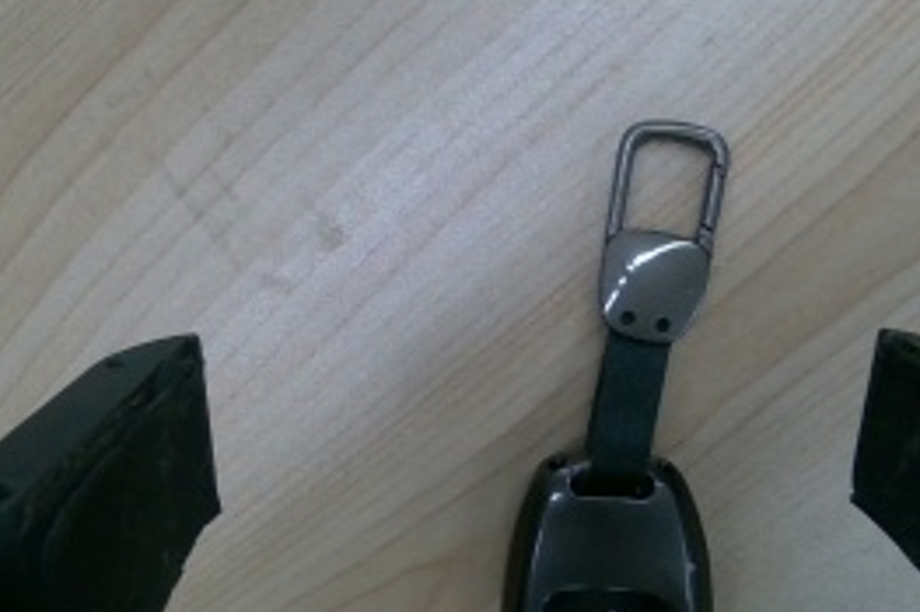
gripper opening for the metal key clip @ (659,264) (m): 0.020
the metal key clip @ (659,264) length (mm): 44
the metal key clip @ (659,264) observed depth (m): 0.144
